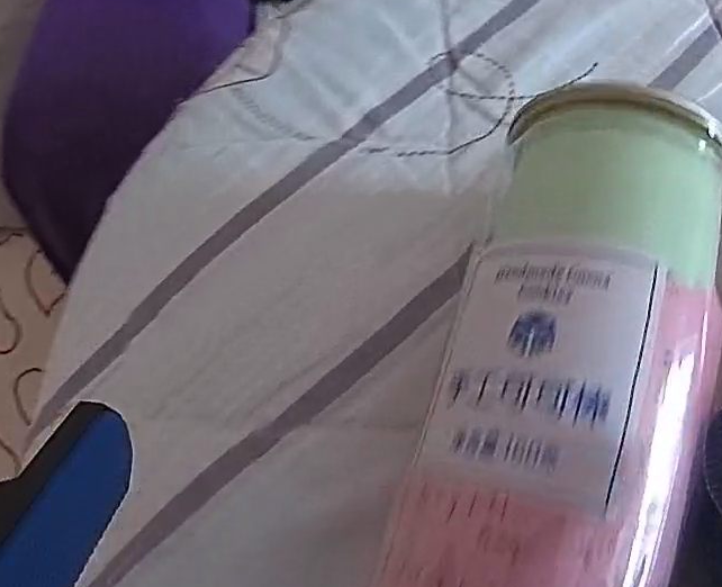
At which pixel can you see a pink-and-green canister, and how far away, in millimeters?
(574, 403), 125 millimeters

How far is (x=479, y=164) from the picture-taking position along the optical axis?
0.220 metres

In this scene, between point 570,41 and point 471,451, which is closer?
point 471,451

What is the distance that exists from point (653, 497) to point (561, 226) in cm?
6.0

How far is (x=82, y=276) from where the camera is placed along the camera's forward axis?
234 millimetres

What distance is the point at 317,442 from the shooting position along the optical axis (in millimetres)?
193

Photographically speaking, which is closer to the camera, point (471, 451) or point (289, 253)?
point (471, 451)

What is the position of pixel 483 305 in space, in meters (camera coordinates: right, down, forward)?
(0.026, 0.003, 0.146)

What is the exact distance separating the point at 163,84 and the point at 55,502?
1.464 ft

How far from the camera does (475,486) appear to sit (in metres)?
0.126

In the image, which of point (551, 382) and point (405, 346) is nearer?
point (551, 382)

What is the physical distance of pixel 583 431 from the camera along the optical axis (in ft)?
0.402

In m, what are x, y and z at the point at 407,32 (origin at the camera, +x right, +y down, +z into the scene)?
(0.017, -0.097, 0.246)

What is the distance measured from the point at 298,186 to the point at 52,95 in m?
0.337

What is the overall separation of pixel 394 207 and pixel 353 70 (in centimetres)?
6.0

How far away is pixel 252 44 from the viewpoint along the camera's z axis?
0.858 feet

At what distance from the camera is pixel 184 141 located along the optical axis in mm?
245

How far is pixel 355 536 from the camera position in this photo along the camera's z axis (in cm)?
18.1
